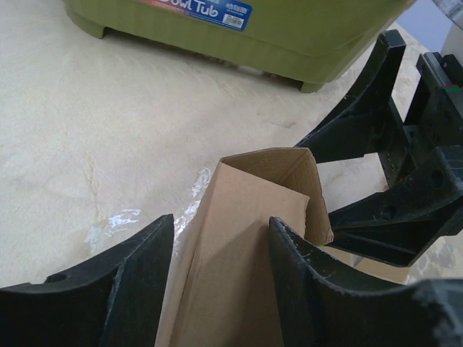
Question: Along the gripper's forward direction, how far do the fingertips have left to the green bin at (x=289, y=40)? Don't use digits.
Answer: Twenty-one centimetres.

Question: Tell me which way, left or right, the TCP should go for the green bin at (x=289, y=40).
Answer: Right.

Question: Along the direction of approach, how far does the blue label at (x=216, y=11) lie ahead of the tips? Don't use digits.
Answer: Twenty centimetres.

